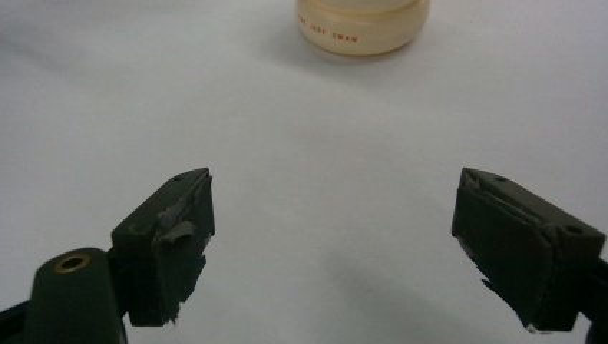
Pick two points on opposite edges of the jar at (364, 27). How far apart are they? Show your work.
Physical size ≈ 8.8 cm
Edges: (300, 27), (420, 27)
Apparent size = 420 - 300 = 120 px
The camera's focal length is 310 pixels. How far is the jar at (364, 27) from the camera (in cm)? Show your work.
Depth = focal length × physical size / apparent size = 310 × 8.8 / 120 = 22.7 cm
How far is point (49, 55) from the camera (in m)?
0.271
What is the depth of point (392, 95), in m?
0.210
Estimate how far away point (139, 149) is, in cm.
19.9
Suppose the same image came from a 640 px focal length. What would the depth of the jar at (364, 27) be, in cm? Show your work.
Depth = focal length × physical size / apparent size = 640 × 8.8 / 120 = 46.9 cm
